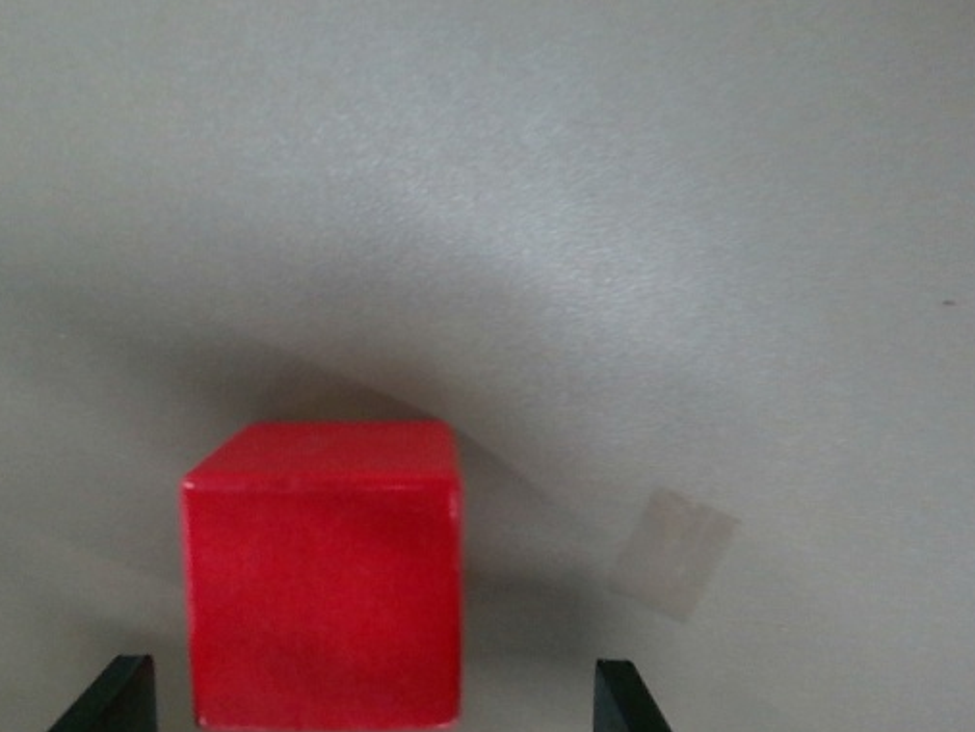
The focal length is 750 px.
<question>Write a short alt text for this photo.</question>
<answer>A red cube sits on a plain grey surface between the two dark tips of a gripper.</answer>
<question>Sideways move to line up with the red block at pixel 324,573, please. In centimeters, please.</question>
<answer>0.7 centimetres left.</answer>
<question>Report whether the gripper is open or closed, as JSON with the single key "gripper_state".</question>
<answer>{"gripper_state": "open"}</answer>
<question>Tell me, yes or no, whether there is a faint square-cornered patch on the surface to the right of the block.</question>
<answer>Yes, there is a faint, slightly darker patch on the surface to the right of the block.</answer>
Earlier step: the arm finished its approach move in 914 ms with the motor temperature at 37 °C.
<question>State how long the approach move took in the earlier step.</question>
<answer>The approach move took 914 ms.</answer>
